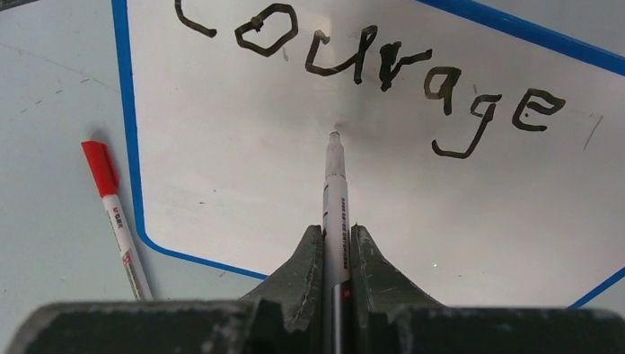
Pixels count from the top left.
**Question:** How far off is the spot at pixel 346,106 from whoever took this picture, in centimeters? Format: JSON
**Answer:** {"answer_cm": 17.2}

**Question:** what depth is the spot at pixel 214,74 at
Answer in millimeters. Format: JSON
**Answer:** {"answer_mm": 174}

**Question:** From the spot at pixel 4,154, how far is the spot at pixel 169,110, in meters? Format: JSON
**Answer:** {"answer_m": 0.179}

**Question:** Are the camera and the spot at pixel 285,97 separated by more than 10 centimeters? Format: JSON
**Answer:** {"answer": true}

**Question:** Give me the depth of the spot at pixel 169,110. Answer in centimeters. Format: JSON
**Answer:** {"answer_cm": 19.3}

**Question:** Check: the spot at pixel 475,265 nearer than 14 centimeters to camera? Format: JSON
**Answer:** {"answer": false}

